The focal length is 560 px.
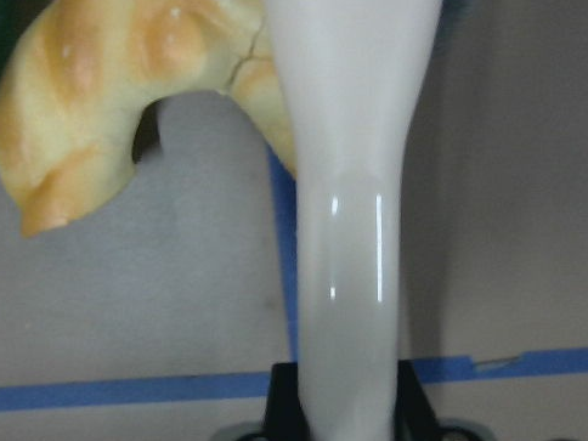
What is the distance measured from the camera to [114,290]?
0.18 metres

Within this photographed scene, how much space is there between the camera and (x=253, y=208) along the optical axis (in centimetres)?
17.0

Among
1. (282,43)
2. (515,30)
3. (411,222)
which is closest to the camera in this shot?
(282,43)

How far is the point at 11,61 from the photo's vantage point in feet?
0.46

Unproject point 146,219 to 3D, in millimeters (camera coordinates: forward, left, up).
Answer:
(171, 45, 0)

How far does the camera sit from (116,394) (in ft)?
0.64

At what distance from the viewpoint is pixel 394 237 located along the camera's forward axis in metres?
0.13

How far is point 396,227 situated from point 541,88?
0.218 ft

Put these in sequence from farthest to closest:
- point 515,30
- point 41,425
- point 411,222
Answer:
point 41,425, point 411,222, point 515,30

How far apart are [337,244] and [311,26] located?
47 millimetres

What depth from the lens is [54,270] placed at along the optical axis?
0.584 feet

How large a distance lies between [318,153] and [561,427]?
14.4 cm

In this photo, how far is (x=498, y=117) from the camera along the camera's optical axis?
0.520 ft

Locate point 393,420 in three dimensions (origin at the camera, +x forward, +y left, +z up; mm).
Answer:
(136, -24, -48)

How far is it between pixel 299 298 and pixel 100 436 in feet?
0.37

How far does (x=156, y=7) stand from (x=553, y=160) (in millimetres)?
118

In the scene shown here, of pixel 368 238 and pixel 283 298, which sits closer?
pixel 368 238

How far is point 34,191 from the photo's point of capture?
0.486 ft

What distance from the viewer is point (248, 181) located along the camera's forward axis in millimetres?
167

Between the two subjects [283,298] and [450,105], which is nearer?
[450,105]

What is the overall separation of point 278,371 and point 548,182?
0.314 feet

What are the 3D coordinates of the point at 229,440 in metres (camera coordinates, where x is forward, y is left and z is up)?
(0.195, 0.022, -0.074)

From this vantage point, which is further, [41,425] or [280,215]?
[41,425]
